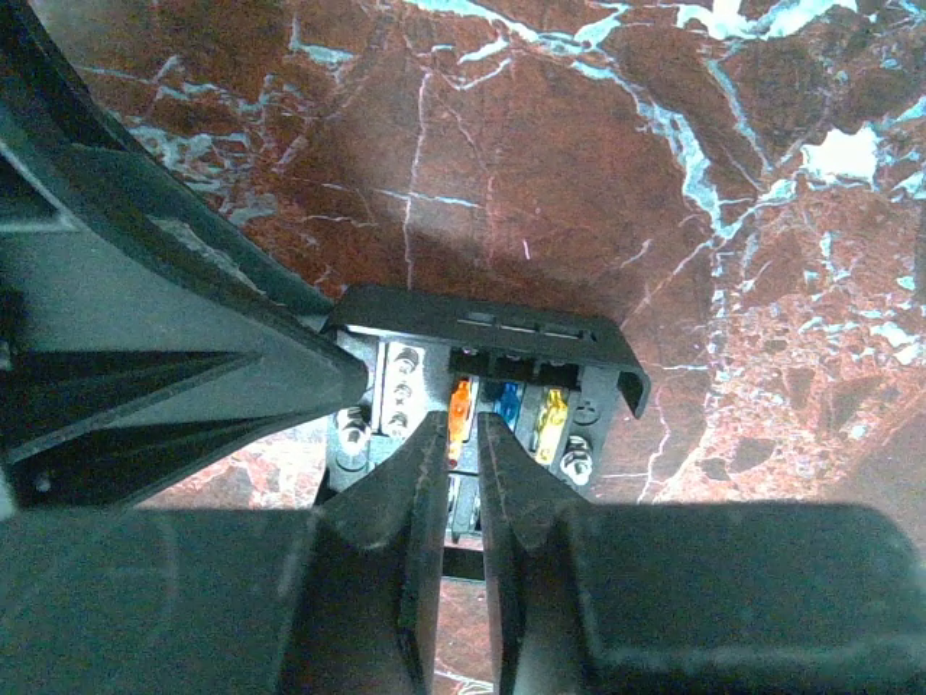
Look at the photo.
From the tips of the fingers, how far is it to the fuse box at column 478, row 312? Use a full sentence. The Euclidean distance from the gripper fingertips to the fuse box at column 478, row 312 is 3.3 cm.
